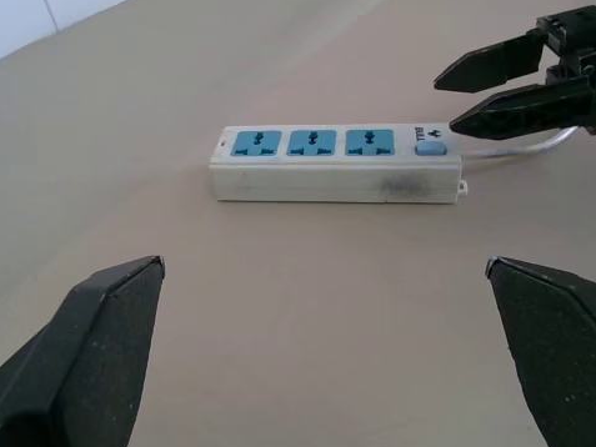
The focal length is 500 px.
Input: What's the distance between the surface at x=103, y=282 and the power strip @ x=332, y=162?
Output: around 271 mm
Input: How far apart are the surface at x=362, y=140 and the surface at x=347, y=351 in real space, point to point?
Output: around 157 mm
Input: Camera-to-power strip @ x=332, y=162 range?
Output: around 339 mm
Input: Is the surface at x=286, y=43 less than 400 mm from the camera? (Y/N)
Output: N
Input: Find the distance between the surface at x=557, y=30 and the camera.
Output: around 302 mm
